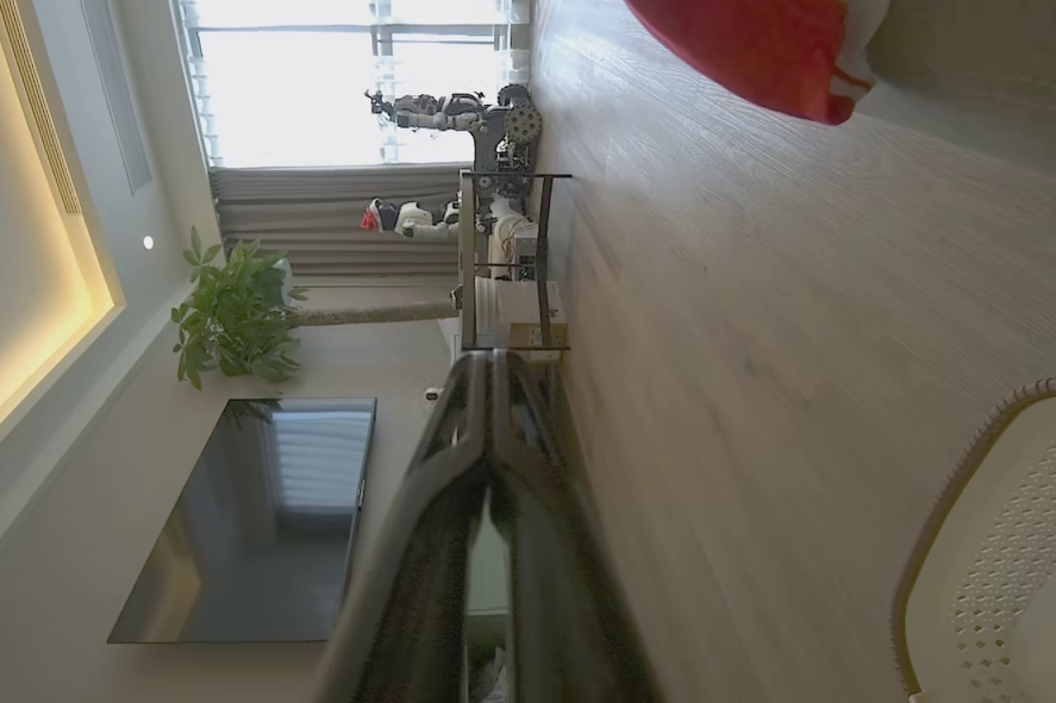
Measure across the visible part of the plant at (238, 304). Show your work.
True size ≈ 71.1 cm
Edge pixels: (171, 310), (284, 300)
Apparent size = sqrt((284 - 171)^2 + (310 - 300)^2) = 113 px
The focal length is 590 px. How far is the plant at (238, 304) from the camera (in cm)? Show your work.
Distance = focal length * true size / apparent size = 590 * 71.1 / 113 = 371.2 cm
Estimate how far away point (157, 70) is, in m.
3.766
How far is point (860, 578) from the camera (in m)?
0.735
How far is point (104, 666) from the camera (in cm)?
217.5
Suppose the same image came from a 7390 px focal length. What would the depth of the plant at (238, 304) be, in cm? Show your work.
Distance = focal length * true size / apparent size = 7390 * 71.1 / 113 = 4649.8 cm
